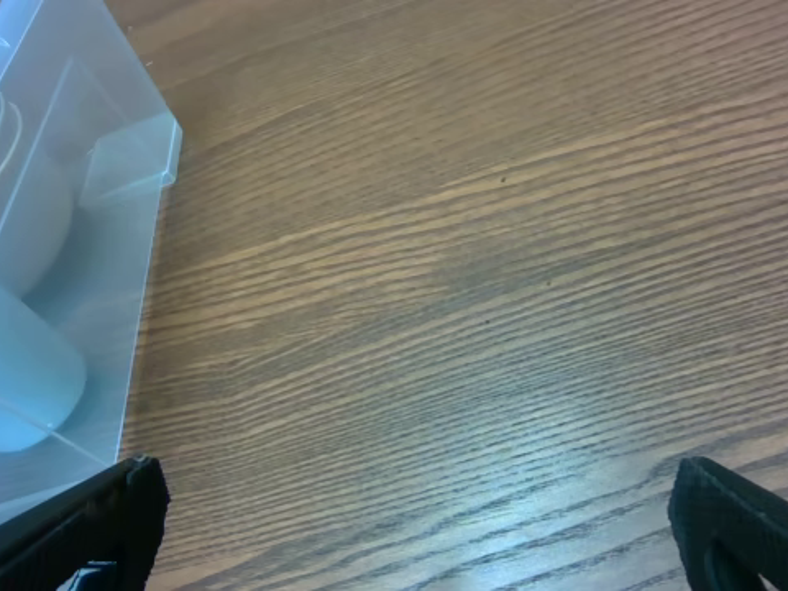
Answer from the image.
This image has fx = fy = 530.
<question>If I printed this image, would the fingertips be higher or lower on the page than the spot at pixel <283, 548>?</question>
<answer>Higher.</answer>
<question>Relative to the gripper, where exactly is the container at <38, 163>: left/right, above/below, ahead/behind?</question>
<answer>Left 16.8 centimeters, up 2.6 centimeters, forward 16.7 centimeters.</answer>
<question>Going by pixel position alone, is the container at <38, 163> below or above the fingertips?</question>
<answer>Above.</answer>
